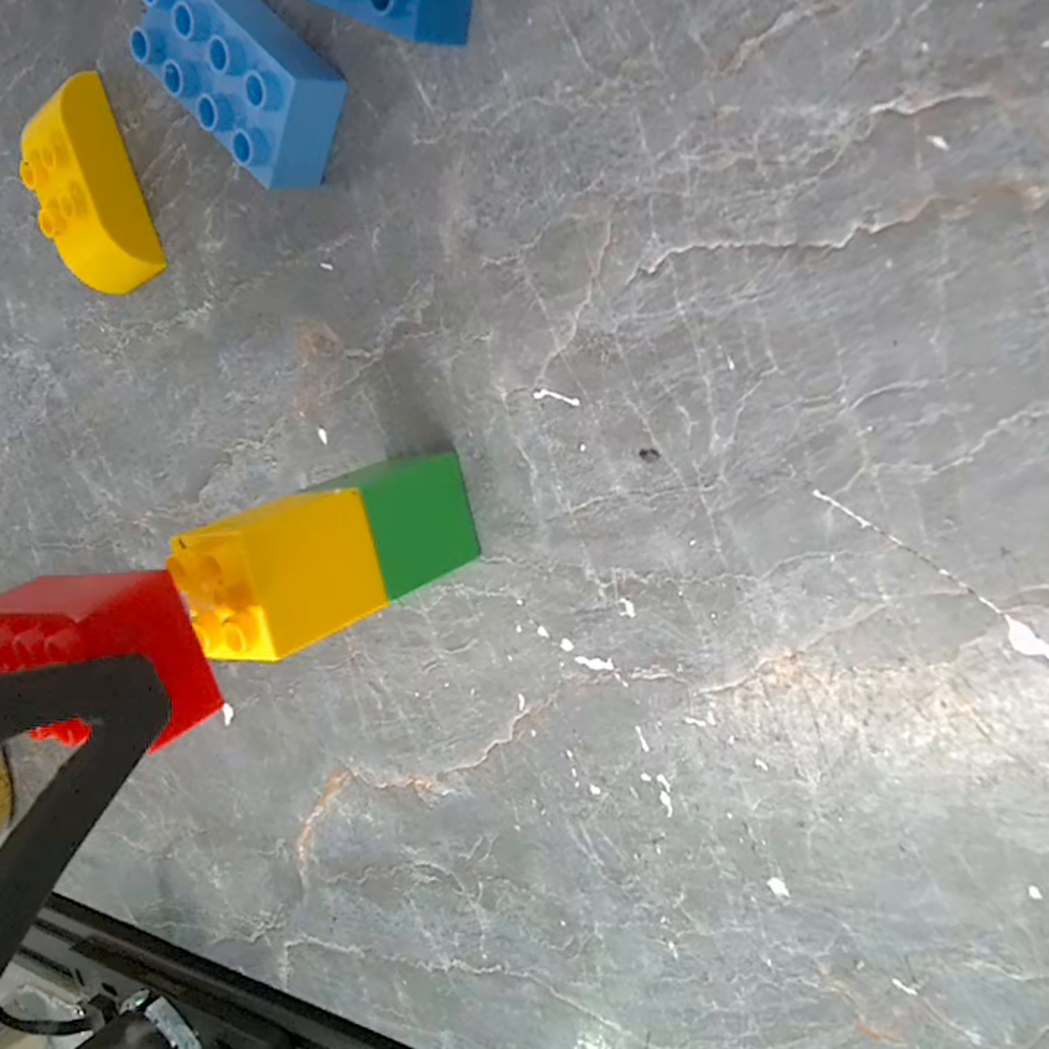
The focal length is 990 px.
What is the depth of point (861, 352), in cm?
21.9
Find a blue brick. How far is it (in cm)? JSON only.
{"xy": [235, 65], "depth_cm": 27.0}
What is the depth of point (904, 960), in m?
0.261
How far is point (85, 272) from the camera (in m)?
0.349
